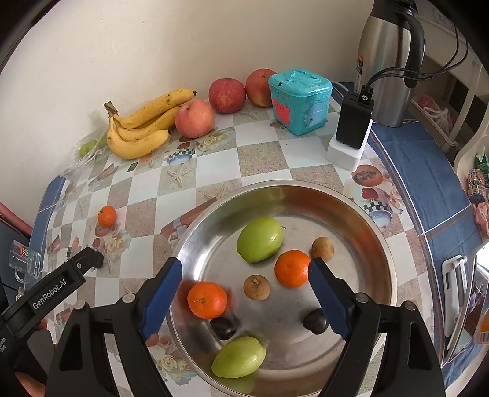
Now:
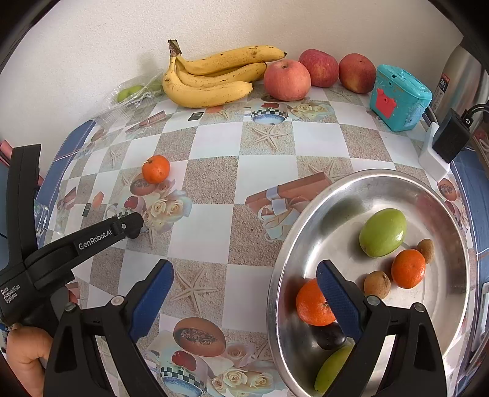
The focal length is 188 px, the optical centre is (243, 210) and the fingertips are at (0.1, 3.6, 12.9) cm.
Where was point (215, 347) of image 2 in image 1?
[153, 338]
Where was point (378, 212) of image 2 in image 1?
[250, 222]
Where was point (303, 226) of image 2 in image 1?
[182, 246]
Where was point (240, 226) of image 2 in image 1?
[157, 250]
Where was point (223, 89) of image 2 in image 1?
[147, 140]
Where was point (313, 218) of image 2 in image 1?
[192, 238]
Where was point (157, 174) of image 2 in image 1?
[107, 220]
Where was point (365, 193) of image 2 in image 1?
[245, 207]
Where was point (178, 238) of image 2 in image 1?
[124, 264]
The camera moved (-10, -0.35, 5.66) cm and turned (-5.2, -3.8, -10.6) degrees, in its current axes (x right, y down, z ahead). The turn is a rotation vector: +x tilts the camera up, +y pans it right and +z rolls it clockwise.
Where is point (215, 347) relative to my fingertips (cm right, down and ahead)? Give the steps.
Same point in image 1: (153, 338)
Lens distortion: too large to triangulate
Depth ≈ 13.4 cm
Right of the camera ≈ -2.5 cm
Down from the camera ≈ 12.4 cm
From the fingertips = (right, down, depth) - fingertips = (-2.5, 12.4, 13.4) - (0.1, 3.6, 12.9) = (-2.6, 8.8, 0.5) cm
Would closing now pinch that exact spot? no
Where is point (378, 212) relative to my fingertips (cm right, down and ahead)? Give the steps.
Same point in image 1: (250, 222)
Lens distortion: too large to triangulate
Depth ≈ 13.2 cm
Right of the camera ≈ 11.7 cm
Down from the camera ≈ 0.2 cm
From the fingertips = (right, down, depth) - fingertips = (11.7, 0.2, 13.2) - (0.1, 3.6, 12.9) = (11.6, -3.4, 0.3) cm
Would closing now pinch that exact spot? no
